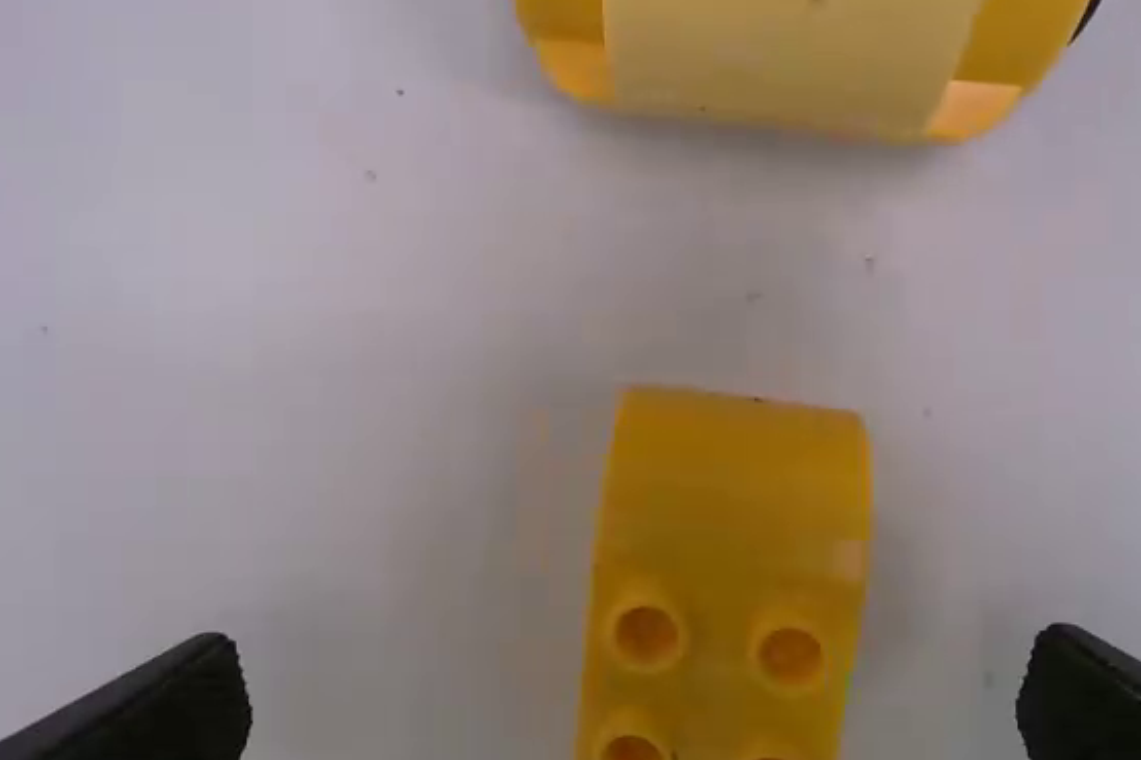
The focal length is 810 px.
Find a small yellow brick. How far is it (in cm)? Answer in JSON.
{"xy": [722, 563], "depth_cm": 9.0}
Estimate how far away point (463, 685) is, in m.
0.122
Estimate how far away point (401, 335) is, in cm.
11.4
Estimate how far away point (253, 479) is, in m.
0.120
